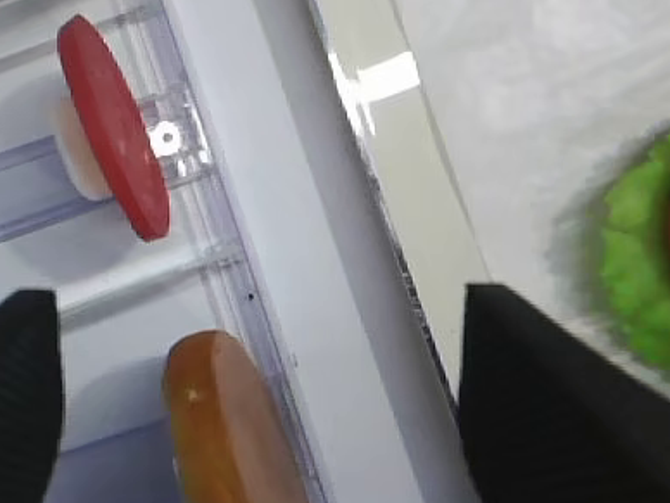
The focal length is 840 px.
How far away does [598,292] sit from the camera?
1.129 ft

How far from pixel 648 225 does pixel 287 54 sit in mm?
151

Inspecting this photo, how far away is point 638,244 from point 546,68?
0.075m

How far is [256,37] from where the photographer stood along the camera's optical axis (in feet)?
1.114

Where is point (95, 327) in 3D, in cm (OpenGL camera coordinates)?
(-9.8, -3.1, -34.6)

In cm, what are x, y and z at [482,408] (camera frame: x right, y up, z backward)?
(1.9, -2.0, -11.5)

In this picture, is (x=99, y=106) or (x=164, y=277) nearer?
(x=99, y=106)

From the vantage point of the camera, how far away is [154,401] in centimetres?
34.8

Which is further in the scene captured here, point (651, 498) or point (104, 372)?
point (104, 372)

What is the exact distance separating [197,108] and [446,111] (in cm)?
10.0

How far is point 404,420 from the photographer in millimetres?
350

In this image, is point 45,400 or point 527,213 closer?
point 45,400

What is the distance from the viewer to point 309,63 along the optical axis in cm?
34.1

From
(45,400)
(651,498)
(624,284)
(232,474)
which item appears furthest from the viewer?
(624,284)

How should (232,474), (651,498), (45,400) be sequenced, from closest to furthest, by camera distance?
(651,498), (45,400), (232,474)

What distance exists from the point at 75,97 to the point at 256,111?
9.6 centimetres

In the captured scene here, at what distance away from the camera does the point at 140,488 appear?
1.149 feet

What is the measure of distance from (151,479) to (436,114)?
18.6 centimetres

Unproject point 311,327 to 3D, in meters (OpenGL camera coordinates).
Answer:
(-0.010, -0.030, -0.347)

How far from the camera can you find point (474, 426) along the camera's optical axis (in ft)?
0.391

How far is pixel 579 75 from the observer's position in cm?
33.8

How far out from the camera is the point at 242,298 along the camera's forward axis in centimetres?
34.6

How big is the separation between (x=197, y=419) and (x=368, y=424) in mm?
110
